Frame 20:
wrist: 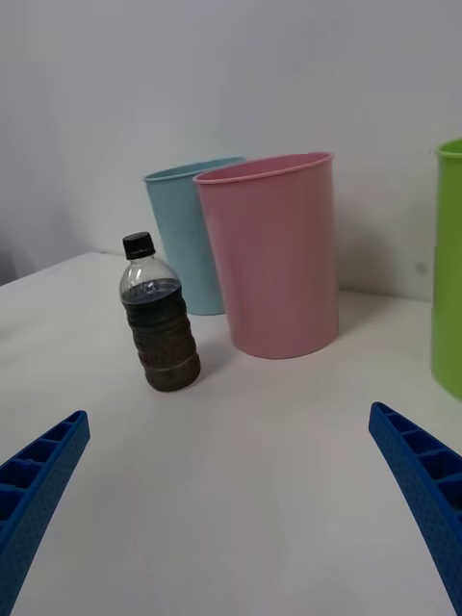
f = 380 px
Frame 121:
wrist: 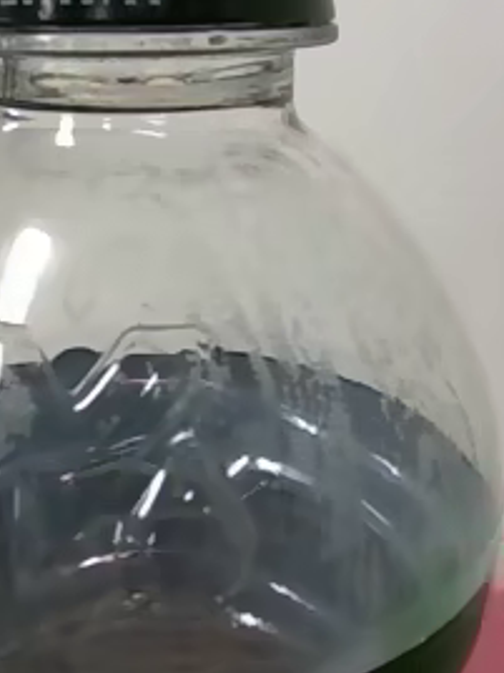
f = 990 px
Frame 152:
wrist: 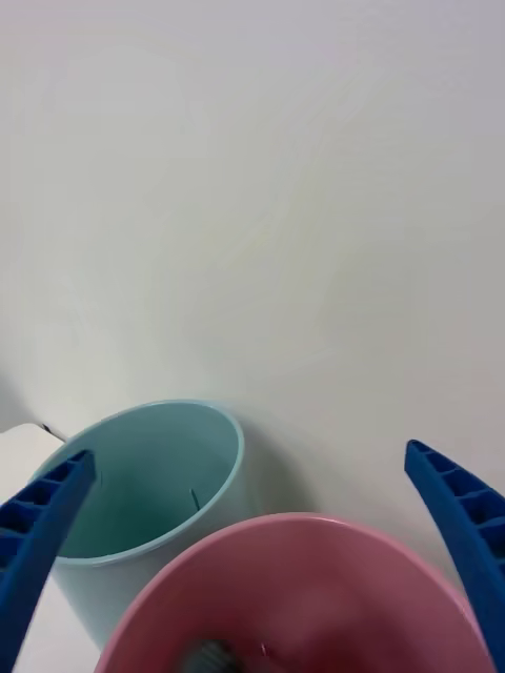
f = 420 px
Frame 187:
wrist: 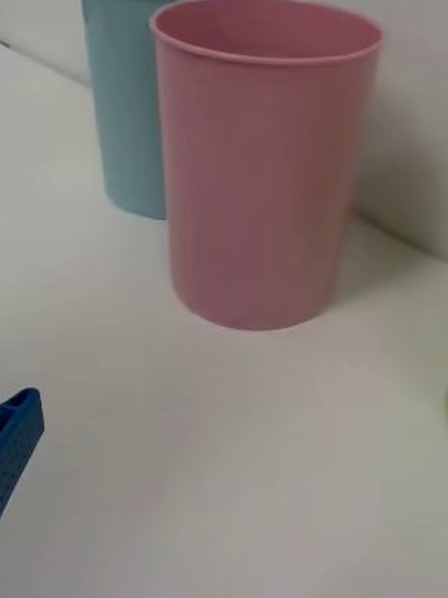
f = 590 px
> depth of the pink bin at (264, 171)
approximately 37.8 centimetres
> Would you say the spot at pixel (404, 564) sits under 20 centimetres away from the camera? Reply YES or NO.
NO
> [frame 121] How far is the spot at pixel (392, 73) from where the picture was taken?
approximately 40.8 centimetres
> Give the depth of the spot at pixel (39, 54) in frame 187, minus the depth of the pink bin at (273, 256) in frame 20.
51.6 centimetres
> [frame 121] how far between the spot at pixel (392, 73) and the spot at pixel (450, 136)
approximately 3.5 centimetres
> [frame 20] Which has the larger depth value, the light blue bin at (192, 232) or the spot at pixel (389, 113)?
the light blue bin at (192, 232)
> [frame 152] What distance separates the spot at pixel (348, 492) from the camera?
approximately 32.5 centimetres
